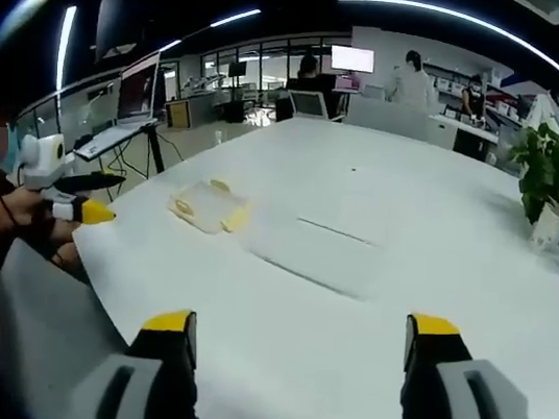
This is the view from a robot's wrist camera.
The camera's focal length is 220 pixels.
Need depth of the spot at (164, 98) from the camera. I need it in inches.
Somewhere near 173.2 inches.
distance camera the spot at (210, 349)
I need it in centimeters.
The depth is 19.3 centimeters.
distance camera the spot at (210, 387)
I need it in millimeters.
Around 156 millimeters.
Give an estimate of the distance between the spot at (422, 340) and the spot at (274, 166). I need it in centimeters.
54.7 centimeters
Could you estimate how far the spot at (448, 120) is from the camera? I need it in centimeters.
Close to 200.2 centimeters.
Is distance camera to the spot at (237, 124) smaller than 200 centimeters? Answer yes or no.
No.
